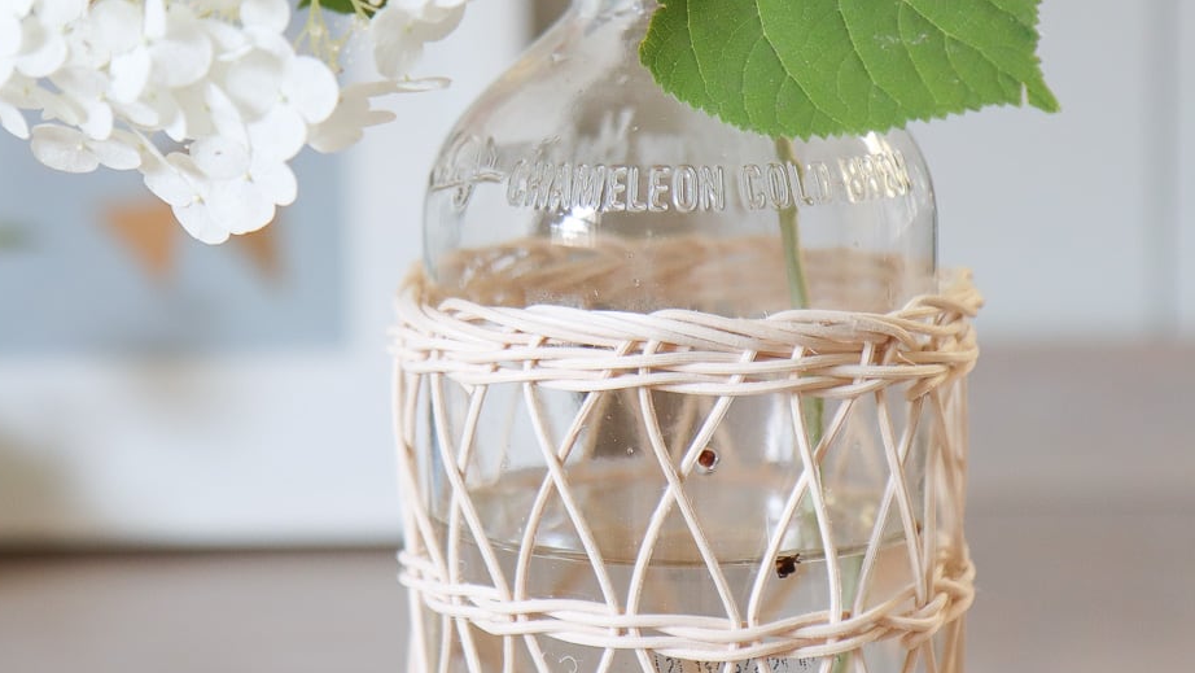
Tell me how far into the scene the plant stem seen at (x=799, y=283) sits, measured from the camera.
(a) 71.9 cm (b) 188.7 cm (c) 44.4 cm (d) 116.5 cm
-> c
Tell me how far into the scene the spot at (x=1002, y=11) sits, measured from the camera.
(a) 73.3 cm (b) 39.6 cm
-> b
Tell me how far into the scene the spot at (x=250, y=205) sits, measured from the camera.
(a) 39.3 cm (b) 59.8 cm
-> a
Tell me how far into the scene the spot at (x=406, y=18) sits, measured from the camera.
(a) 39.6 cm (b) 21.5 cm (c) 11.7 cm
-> a
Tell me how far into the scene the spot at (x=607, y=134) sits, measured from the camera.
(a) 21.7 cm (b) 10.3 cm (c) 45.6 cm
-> c
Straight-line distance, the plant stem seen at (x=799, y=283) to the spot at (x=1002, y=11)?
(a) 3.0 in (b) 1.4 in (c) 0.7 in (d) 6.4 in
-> a
